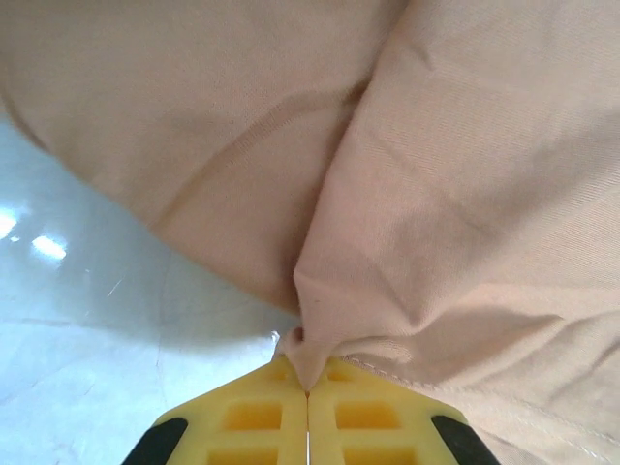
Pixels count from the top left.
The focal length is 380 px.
Estimate, in the real 3D scene, the distance from the spot at pixel <258, 93> to the spot at pixel <354, 91>. I need it in metres.
0.019 meters
Estimate how far from the lens the spot at pixel <258, 93> is. I need it in metres.
0.073 meters
what is distance of the spot at pixel <426, 237> to the camera
I need it in metres.
0.086 meters
